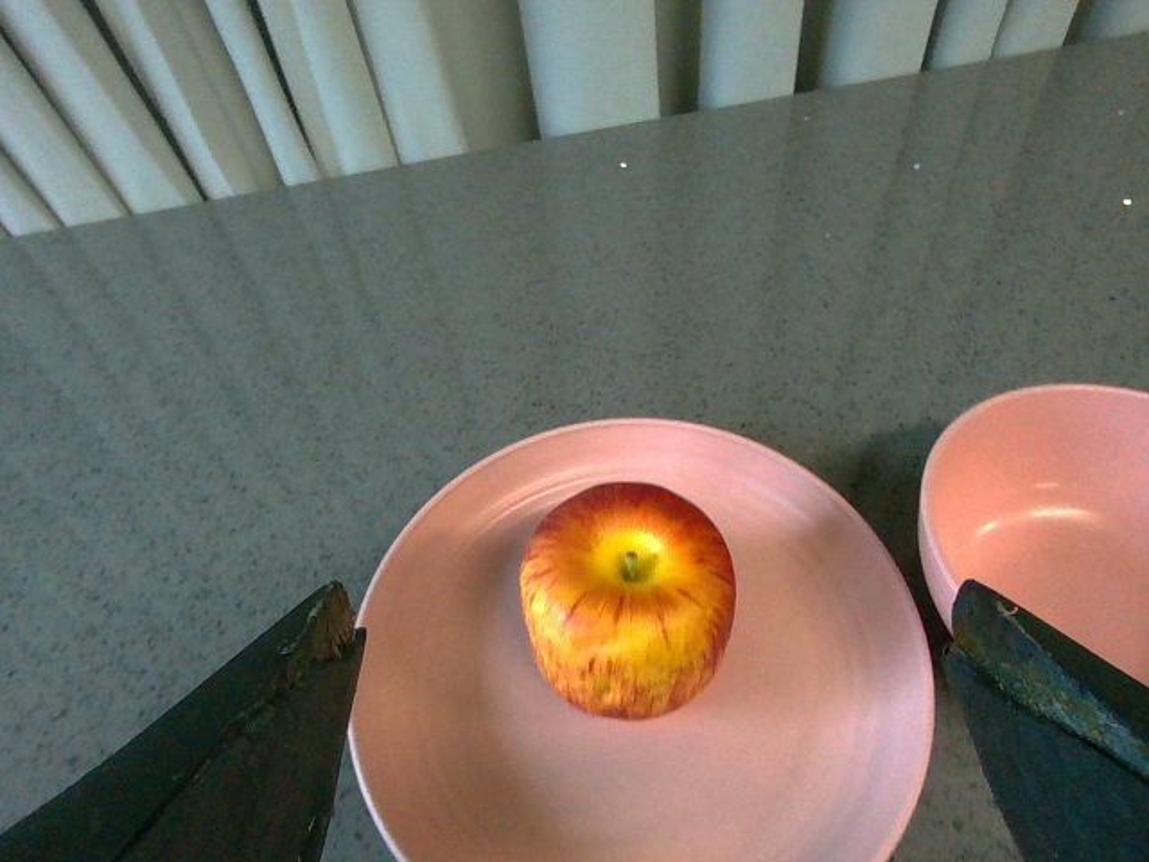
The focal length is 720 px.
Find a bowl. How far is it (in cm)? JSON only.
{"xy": [1052, 523], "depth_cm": 27.9}
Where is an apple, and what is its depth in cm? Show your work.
Position in the image: (629, 595)
Endpoints: (627, 483), (627, 719)
Span in pixels = 719 - 483 = 236 px
Actual span ≈ 7.2 cm
Depth = focal length · actual span / span in pixels = 720 · 7.2 / 236 = 22.0 cm
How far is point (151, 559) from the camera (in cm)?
31.4
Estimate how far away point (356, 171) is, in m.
0.530
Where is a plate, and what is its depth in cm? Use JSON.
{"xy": [792, 755], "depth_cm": 23.4}
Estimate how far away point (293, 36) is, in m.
0.450
